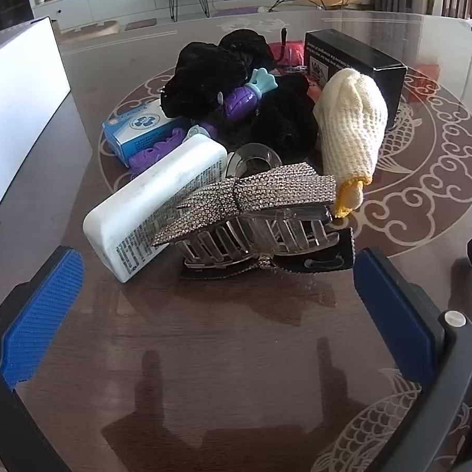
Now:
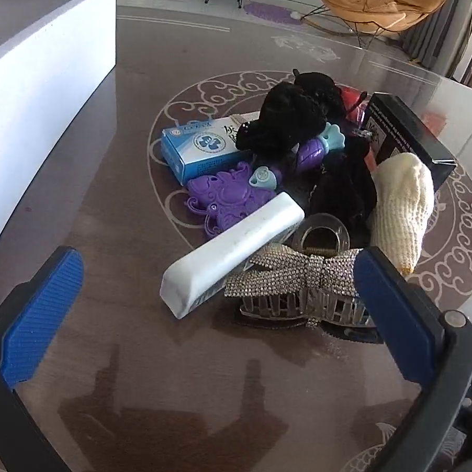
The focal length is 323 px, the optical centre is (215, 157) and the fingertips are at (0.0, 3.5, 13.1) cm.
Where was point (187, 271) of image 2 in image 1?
[97, 220]
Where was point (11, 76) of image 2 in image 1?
out of view
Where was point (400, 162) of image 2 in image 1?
[335, 80]
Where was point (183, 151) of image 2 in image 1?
[120, 134]
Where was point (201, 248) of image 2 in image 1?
[110, 198]
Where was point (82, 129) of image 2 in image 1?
[47, 149]
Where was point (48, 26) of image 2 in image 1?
out of view
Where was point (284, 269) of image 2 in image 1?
[202, 202]
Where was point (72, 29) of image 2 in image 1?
[11, 62]
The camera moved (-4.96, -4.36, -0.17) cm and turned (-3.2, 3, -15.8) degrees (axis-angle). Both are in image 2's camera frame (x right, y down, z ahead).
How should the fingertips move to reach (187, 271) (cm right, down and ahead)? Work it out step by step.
In image 1: (97, 220)
Lens distortion: small
Without the rotation = (97, 220) rotated by (3.2, -3, 15.8) degrees = (68, 166)
Parallax in x = 68 − 187 = -119 px
Pixels from centre = 68 − 215 = -147 px
Depth = (focal length × move right − pixels from centre × move ahead) ÷ parallax = (323 × (-4.96) − (-147) × (-0.17)) ÷ (-119) = (-1602.08 − 24.99) ÷ (-119) = -1627.07 ÷ (-119) = 13.7 cm
Right of the camera ≈ -1.2 cm
Down from the camera ≈ 5.0 cm
From the fingertips = (right, down, depth) − fingertips = (-1.2, 5.0, 13.7) − (0.0, 3.5, 13.1) = (-1.2, 1.5, 0.6) cm
Between the fingers? maybe
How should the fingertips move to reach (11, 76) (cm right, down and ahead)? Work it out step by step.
In image 1: out of view, so can't triangulate
Estimated depth ≈ 16.3 cm
Right of the camera ≈ -12.4 cm
Down from the camera ≈ -4.9 cm
From the fingertips = (right, down, depth) − fingertips = (-12.4, -4.9, 16.3) − (0.0, 3.5, 13.1) = (-12.4, -8.4, 3.2) cm
Between the fingers? no
